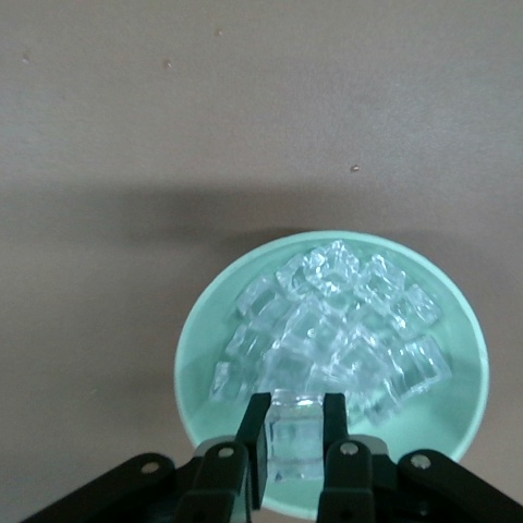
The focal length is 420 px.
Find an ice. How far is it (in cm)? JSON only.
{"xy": [294, 416], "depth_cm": 14.5}
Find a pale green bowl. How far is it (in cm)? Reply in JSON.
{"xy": [439, 420], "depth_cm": 19.9}
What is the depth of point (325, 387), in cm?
20.7
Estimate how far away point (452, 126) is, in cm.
20.9
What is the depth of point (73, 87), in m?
0.207
